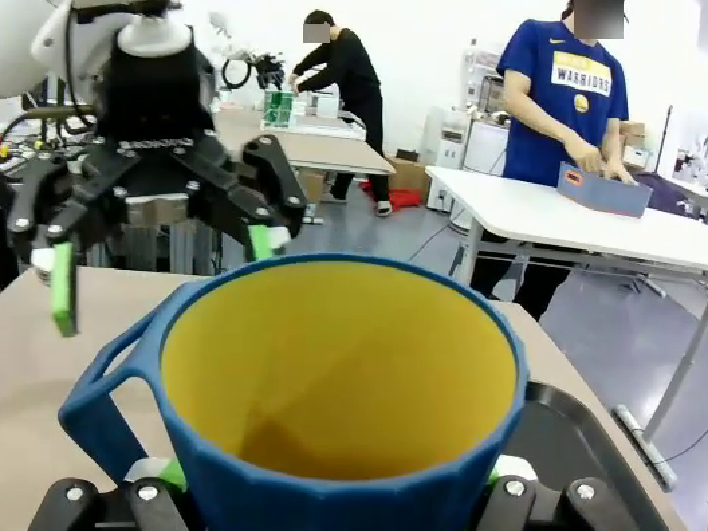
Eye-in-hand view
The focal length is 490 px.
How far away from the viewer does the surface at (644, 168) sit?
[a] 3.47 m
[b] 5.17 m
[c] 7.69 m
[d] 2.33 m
a
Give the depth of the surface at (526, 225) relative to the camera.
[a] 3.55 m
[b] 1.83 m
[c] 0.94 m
c
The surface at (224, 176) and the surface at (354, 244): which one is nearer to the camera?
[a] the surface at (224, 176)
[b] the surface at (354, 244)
a
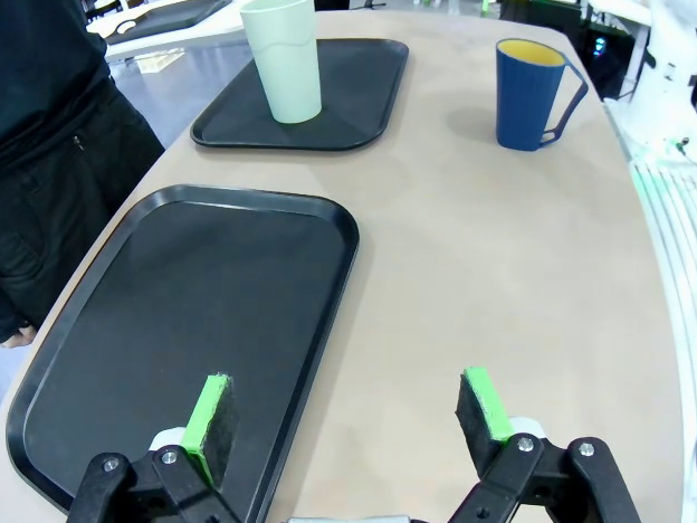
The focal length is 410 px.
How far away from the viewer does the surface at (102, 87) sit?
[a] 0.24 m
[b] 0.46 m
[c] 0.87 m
b
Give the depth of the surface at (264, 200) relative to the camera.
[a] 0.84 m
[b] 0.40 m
b
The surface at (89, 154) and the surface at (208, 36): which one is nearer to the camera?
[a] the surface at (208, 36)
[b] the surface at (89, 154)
b
